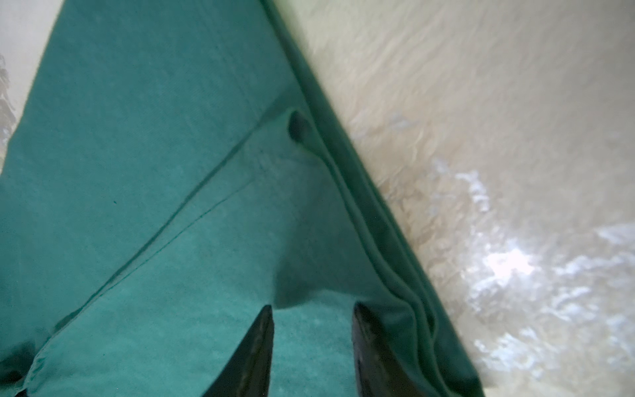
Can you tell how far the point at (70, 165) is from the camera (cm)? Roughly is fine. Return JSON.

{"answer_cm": 12}

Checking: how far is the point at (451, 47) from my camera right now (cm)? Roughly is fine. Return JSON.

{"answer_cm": 6}

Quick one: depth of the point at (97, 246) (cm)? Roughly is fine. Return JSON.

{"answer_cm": 13}

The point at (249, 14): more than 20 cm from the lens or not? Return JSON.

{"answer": false}

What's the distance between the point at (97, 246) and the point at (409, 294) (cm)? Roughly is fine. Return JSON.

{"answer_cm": 17}

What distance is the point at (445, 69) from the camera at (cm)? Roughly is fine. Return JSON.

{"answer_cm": 6}

